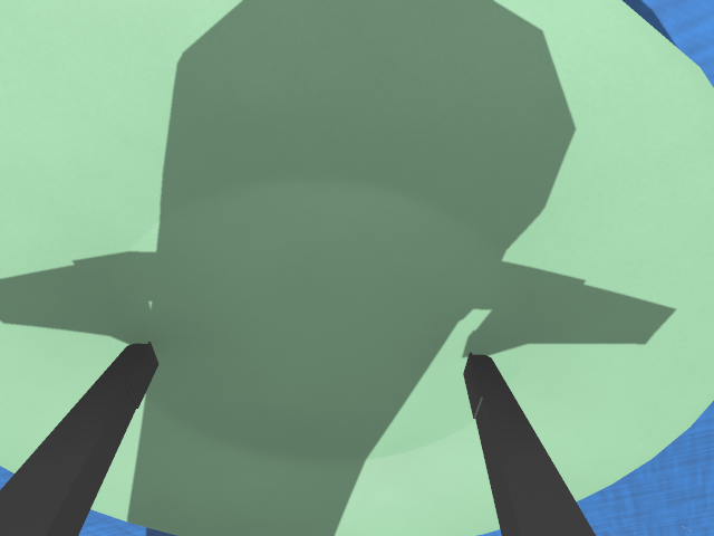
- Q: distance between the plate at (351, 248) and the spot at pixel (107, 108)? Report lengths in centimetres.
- 5.7cm
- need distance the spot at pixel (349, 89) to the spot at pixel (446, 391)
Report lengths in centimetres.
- 10.4cm
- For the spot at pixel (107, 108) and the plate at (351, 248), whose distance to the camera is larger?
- the plate at (351, 248)
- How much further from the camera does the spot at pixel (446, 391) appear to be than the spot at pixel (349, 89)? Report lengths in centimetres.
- 6.9cm
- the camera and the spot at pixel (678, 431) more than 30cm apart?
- no
